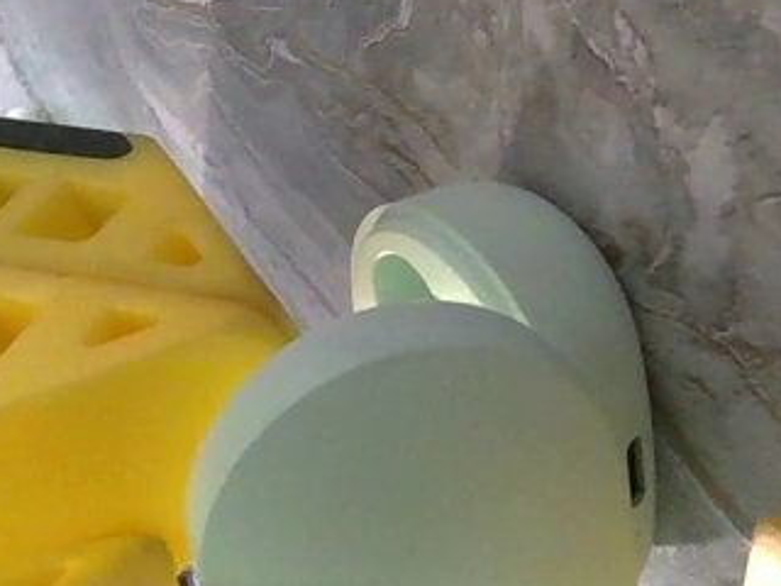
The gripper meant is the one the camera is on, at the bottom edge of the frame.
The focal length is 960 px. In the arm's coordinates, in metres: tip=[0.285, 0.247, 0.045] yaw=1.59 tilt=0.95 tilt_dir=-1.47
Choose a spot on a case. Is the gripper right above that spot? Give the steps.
Case: at (511, 279)
Going straight down, the gripper lands at: (453, 567)
Gap right in the picture ≈ -0.010 m (measured parallel to the ground, though from here the point appears right of the landing spot)
Gap up in the picture ≈ 0.023 m
Picture right, in the arm's axes = (cos(yaw), sin(yaw)) = (cos(1.59), sin(1.59)) = (-0.019, 1.000)
Picture up, in the arm's axes = (-sin(yaw), cos(yaw)) = (-1.000, -0.019)
Move = gap right × picture right + gap up × picture up = -0.010 × (-0.019, 1.000) + 0.023 × (-1.000, -0.019) = (-0.023, -0.010) m
Target = tip + move = (0.285, 0.247) + (-0.023, -0.010) = (0.262, 0.237) m
Distance to move = √((-0.023)² + (-0.010)²) = 0.025 m
Lined up (within 0.02 m)? 0.025 ≥ 0.02, so no
